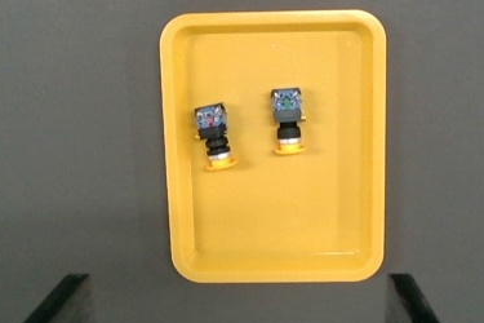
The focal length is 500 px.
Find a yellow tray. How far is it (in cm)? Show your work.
Position in the image: (294, 217)
Edges: (272, 12), (272, 281)
Size in pixels = 281 − 12 = 269 px
Actual size ≈ 33.3 cm
Depth = focal length × actual size / size in pixels = 500 × 33.3 / 269 = 61.9 cm
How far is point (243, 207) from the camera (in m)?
0.64
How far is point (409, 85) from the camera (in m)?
0.62
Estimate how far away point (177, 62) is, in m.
0.60
